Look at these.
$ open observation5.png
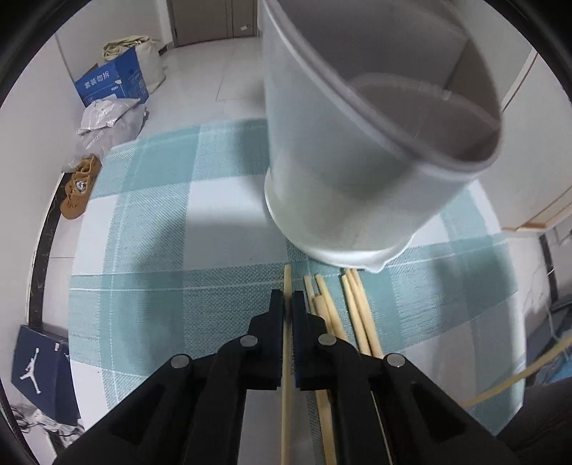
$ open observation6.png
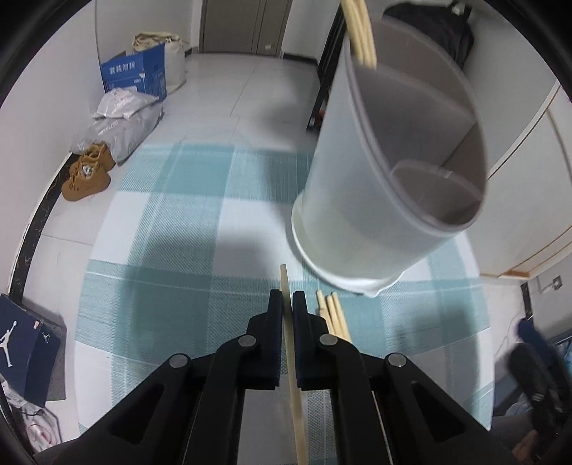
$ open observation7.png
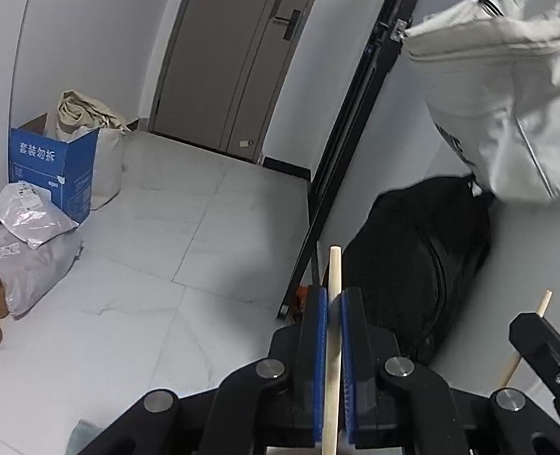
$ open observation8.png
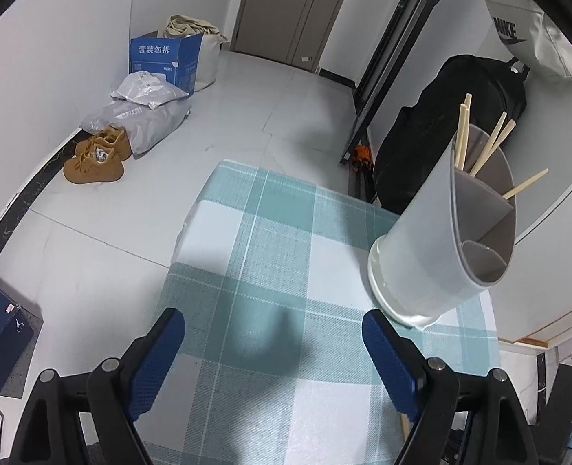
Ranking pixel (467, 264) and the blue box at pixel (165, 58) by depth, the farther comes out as the blue box at pixel (165, 58).
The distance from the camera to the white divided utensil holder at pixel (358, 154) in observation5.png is 0.062 meters.
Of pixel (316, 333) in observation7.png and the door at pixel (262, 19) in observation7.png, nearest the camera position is pixel (316, 333) in observation7.png.
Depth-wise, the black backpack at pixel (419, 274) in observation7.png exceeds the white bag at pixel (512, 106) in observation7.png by 0.144 meters.
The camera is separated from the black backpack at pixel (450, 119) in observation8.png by 0.376 meters.
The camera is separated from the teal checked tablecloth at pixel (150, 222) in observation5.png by 0.151 meters.
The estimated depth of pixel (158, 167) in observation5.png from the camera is 0.172 meters.
